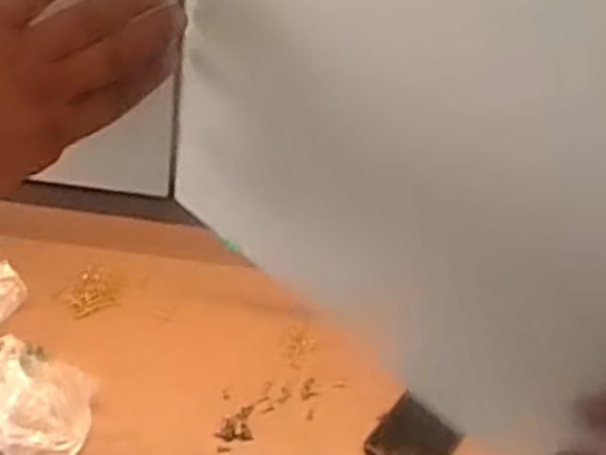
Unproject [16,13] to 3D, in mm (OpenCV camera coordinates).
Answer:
(-151, -113, 444)

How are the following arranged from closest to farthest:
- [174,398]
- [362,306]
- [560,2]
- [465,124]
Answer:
[560,2] → [465,124] → [362,306] → [174,398]

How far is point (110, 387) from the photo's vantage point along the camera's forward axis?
0.964 m

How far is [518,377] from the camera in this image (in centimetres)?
45.2

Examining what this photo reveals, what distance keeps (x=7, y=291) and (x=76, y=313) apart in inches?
3.37

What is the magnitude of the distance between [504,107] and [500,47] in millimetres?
29

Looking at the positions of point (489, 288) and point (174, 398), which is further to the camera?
point (174, 398)

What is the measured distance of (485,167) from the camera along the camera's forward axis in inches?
17.44

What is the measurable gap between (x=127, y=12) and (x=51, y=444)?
1.735 ft

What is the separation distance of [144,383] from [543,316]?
0.627 m

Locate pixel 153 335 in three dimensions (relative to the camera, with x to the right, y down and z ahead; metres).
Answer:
(-0.179, 0.128, 1.016)

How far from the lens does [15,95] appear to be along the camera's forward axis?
45.1 centimetres

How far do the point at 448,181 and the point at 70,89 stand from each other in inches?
8.27

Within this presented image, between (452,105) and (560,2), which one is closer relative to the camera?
(560,2)

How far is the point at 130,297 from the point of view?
1.050 m

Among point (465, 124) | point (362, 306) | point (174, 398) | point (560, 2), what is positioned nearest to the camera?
point (560, 2)

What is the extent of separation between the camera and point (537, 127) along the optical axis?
0.422 m

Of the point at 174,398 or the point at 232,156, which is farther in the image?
the point at 174,398

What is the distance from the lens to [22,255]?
1076mm

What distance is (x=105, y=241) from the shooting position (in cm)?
113.9

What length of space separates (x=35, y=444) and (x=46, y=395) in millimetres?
55

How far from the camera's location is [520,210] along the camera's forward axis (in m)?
0.435

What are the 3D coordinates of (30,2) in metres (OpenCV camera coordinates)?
(-0.145, -0.119, 0.447)
